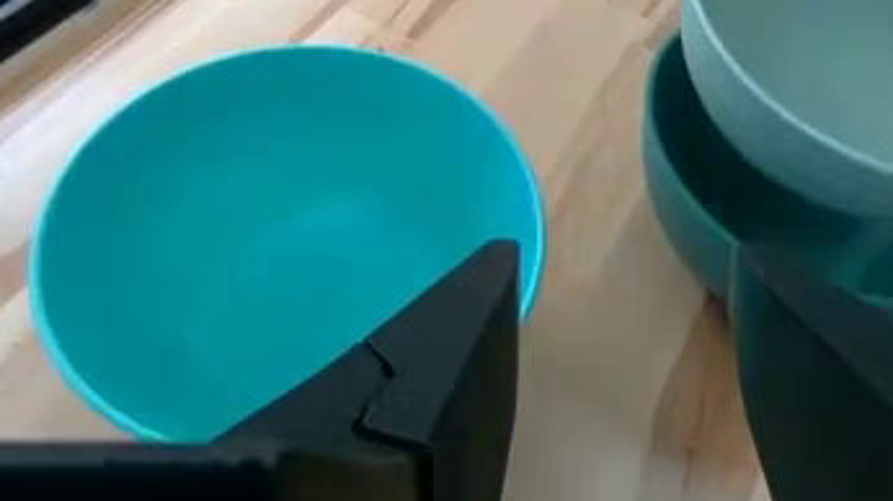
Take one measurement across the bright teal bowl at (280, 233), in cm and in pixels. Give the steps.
Actual span ≈ 14.9 cm
Edge pixels: (32, 315), (512, 134)
Span in the image = √((512 - 32)² + (315 - 134)²) = 513 px
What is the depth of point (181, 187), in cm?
28.6
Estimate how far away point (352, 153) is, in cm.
31.7
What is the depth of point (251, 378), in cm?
28.1
